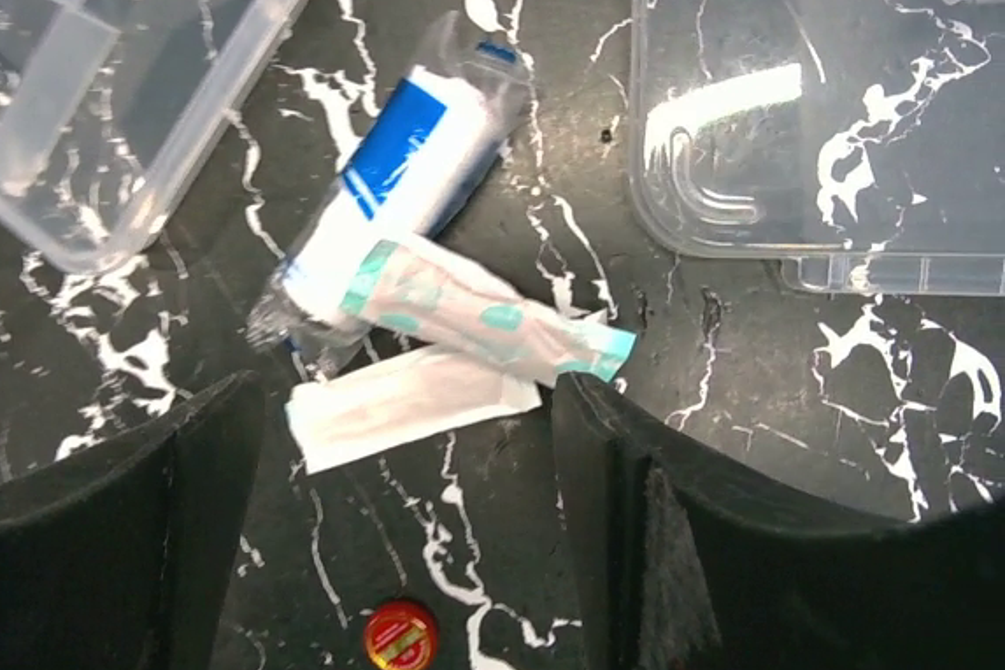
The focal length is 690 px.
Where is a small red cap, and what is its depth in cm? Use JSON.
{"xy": [402, 637], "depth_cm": 24.3}
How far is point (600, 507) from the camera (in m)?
0.110
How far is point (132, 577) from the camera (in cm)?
8.3
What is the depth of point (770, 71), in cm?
20.7
